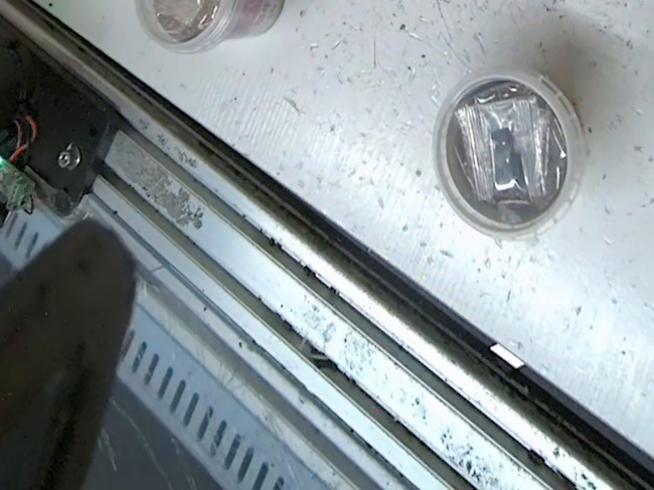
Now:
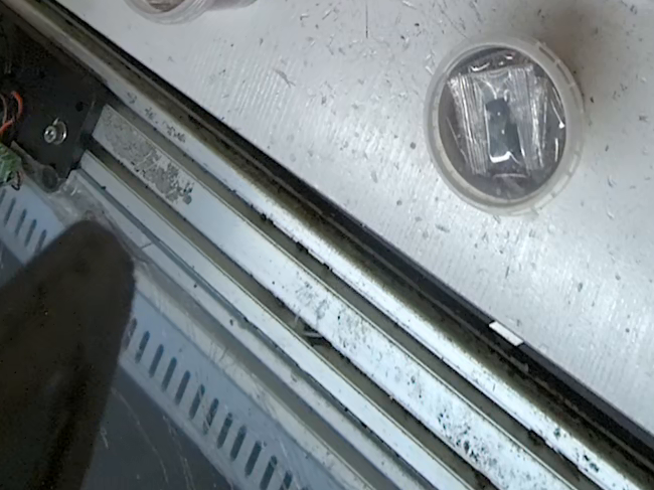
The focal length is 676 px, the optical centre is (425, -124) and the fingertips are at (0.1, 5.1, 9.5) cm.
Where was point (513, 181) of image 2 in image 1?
[517, 208]
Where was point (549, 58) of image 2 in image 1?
[551, 91]
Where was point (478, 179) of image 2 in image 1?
[483, 206]
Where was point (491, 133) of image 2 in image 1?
[497, 162]
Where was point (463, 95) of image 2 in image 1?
[470, 125]
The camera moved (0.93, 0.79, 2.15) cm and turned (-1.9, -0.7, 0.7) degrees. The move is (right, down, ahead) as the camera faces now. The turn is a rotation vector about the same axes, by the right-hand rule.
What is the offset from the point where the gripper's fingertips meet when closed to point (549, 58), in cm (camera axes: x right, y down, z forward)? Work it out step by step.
In image 1: (551, 91)
Lens distortion: small, but non-square pixels can throw off triangulation
Estimated depth ≈ 28.7 cm
Right of the camera ≈ 5.3 cm
Down from the camera ≈ 7.2 cm
From the fingertips = (right, down, depth) - fingertips = (5.3, 7.2, 28.7) - (0.1, 5.1, 9.5) = (5.2, 2.1, 19.2) cm
Would the fingertips close on that exact spot? no
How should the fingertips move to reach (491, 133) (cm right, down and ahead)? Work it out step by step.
In image 1: (497, 162)
Lens distortion: small, but non-square pixels can throw off triangulation
Estimated depth ≈ 29.0 cm
Right of the camera ≈ 2.8 cm
Down from the camera ≈ 10.3 cm
From the fingertips = (right, down, depth) - fingertips = (2.8, 10.3, 29.0) - (0.1, 5.1, 9.5) = (2.7, 5.2, 19.5) cm
Would the fingertips close on that exact spot? no
